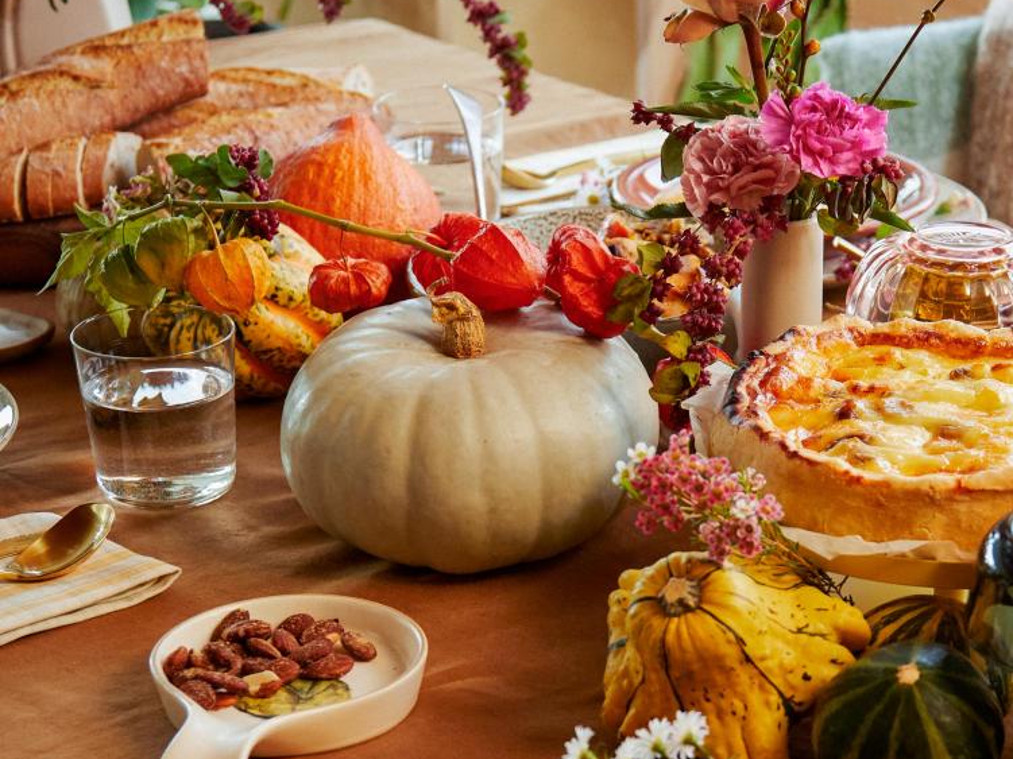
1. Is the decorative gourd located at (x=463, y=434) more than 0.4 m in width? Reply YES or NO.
NO
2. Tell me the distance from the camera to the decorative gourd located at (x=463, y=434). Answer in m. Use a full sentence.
Relative to the camera, the decorative gourd located at (x=463, y=434) sits at a depth of 1.54 m.
